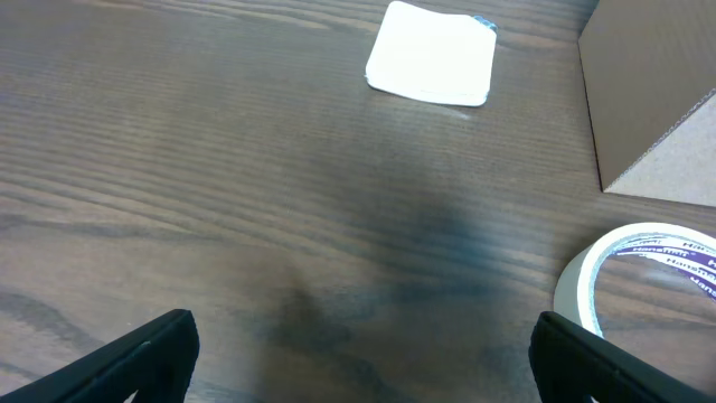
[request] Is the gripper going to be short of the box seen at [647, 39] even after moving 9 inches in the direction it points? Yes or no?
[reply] no
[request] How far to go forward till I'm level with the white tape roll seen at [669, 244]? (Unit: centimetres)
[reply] 7
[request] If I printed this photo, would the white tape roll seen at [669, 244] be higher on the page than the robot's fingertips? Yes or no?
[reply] yes
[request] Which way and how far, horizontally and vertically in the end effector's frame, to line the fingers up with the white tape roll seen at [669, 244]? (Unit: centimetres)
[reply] right: 15 / down: 2
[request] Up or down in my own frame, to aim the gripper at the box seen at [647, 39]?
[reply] up
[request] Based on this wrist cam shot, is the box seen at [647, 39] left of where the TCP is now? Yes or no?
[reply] no
